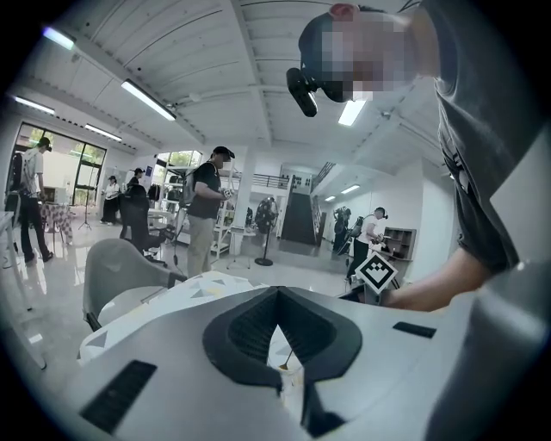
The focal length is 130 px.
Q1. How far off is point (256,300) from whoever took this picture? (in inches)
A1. It's about 3.2 inches away.

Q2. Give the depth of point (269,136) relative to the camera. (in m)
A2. Close to 2.424 meters.

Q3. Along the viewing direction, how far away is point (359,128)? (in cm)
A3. Roughly 177.1 centimeters from the viewpoint.

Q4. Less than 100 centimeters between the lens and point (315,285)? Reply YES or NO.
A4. NO

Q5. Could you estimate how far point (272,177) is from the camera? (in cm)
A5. 368.1 centimeters or so.

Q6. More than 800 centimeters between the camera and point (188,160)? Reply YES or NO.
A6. NO

